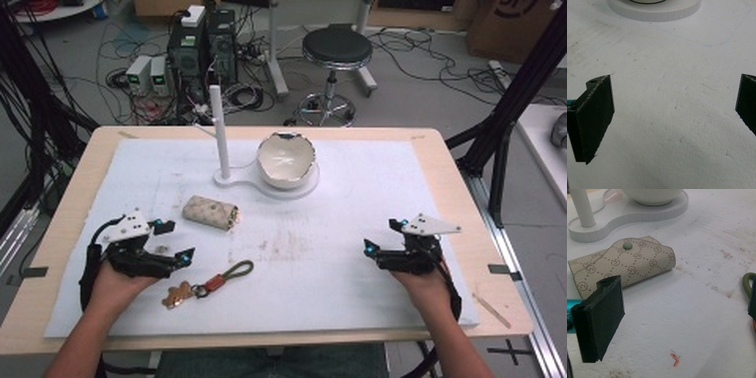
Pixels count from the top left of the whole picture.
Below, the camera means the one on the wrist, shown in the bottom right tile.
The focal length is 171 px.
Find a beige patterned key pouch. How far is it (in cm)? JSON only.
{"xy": [622, 263], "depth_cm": 17.5}
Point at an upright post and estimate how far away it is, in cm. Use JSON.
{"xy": [582, 207], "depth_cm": 23.0}
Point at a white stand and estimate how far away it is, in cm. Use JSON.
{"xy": [622, 217], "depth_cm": 27.7}
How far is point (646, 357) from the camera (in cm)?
13.8
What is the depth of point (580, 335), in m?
0.071
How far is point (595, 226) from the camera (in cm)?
25.0
